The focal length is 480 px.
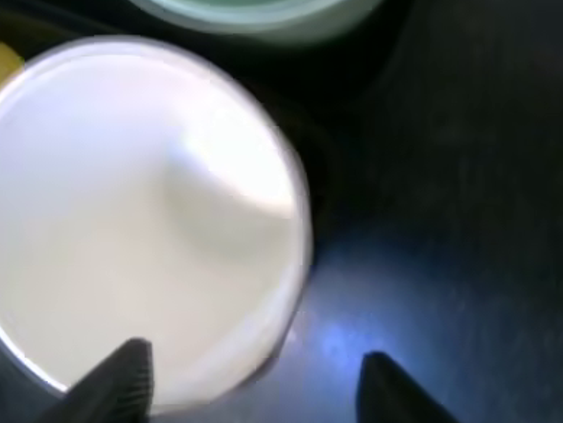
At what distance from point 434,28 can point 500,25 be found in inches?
0.74

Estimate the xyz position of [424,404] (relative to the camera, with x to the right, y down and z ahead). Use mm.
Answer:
(22, 31, 76)

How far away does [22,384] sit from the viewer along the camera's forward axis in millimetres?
195

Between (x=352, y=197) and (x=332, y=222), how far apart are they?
11mm

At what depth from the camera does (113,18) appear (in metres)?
0.16

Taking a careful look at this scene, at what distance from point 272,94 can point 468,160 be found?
0.218 ft

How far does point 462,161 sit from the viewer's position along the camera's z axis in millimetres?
154

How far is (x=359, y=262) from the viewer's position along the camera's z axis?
0.16m

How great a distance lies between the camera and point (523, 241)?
155 millimetres

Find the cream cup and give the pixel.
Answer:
(133, 216)

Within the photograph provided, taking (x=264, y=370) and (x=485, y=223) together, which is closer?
(x=485, y=223)

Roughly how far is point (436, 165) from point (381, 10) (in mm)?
52

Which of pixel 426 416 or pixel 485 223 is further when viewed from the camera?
pixel 485 223

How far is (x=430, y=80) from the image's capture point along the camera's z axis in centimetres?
15.1

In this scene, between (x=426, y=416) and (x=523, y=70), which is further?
(x=523, y=70)

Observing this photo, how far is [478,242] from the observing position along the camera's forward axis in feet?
0.52

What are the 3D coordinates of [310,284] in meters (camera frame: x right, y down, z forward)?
(0.010, 0.026, 0.168)

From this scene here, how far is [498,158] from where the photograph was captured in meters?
0.15
